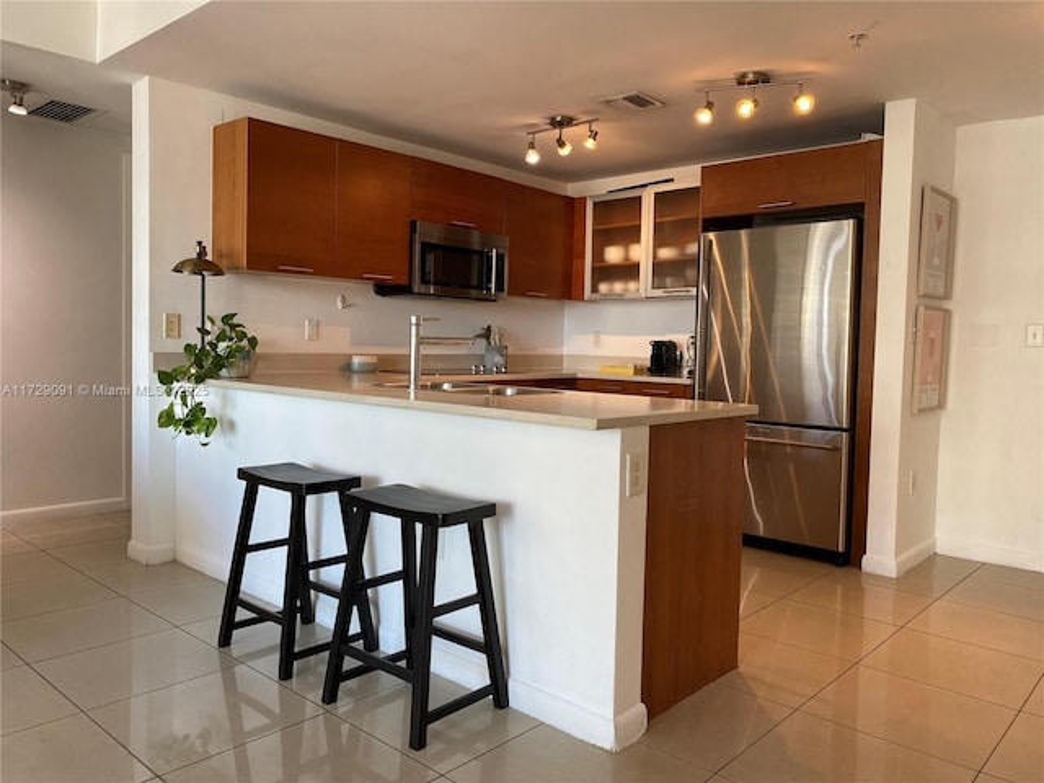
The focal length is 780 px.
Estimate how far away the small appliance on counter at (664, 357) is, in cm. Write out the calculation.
Edges: (664, 339), (664, 375)
Real size ≈ 24.1 cm
Apparent size = 375 − 339 = 36 px
Depth = focal length × real size ÷ apparent size = 780 × 24.1 ÷ 36 = 522.2 cm
